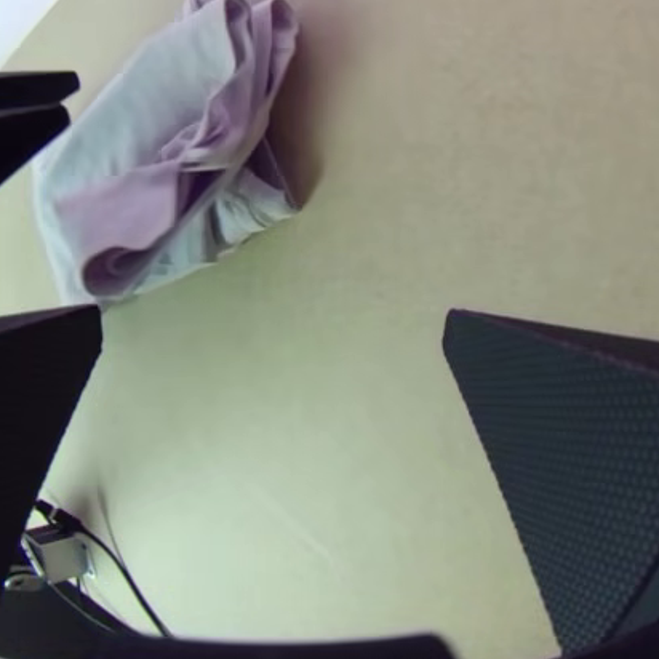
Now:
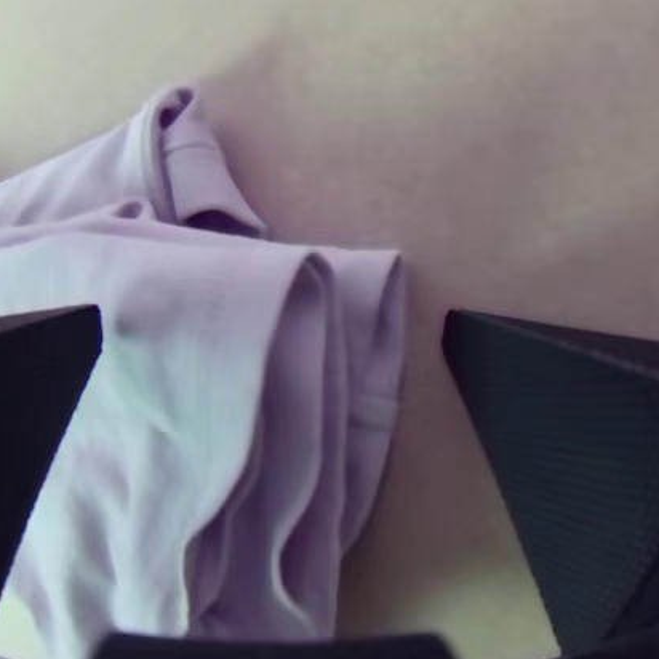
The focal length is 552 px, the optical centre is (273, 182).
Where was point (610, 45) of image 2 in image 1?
out of view
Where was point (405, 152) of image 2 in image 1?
out of view
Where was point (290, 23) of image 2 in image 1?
out of view
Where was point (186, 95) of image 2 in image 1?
out of view
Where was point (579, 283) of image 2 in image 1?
out of view
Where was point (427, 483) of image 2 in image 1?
[324, 71]
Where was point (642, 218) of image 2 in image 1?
out of view
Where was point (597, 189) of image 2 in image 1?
out of view
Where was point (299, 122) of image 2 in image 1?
out of view
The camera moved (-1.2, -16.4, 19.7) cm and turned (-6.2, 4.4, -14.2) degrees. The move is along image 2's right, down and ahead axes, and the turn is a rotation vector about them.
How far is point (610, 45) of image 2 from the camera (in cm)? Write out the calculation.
In image 1: out of view, so can't triangulate
Depth: about 10.0 cm
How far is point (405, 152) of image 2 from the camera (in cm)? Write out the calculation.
In image 1: out of view, so can't triangulate
Depth: about 12.9 cm
